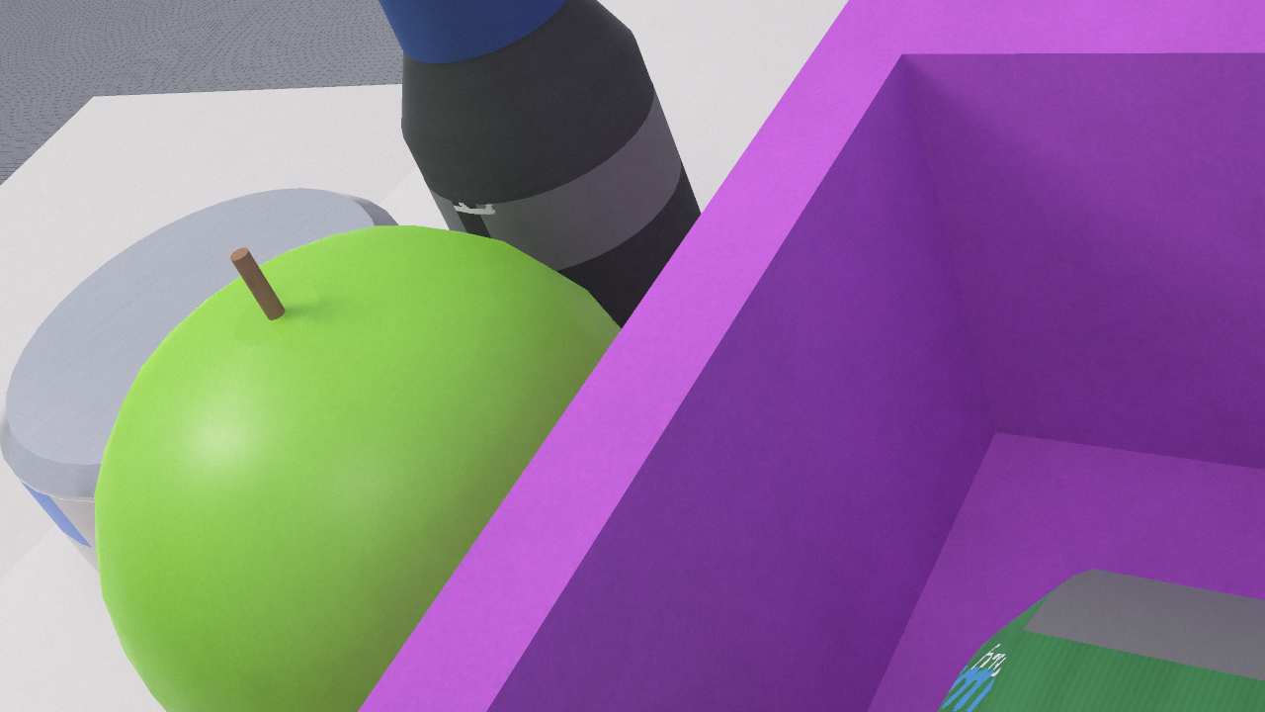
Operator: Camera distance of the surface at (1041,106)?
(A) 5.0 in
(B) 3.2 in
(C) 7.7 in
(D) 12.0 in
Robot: (C) 7.7 in
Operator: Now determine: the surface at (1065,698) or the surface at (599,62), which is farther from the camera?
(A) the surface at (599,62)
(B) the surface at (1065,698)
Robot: (A) the surface at (599,62)
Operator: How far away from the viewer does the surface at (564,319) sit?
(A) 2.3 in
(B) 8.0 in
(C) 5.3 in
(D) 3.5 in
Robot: (B) 8.0 in
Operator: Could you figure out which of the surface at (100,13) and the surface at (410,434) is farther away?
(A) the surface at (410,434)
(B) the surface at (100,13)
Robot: (B) the surface at (100,13)
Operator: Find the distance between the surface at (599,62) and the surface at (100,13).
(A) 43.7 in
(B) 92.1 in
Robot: (B) 92.1 in
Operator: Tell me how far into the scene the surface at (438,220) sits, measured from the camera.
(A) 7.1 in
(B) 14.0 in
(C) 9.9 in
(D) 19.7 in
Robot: (B) 14.0 in
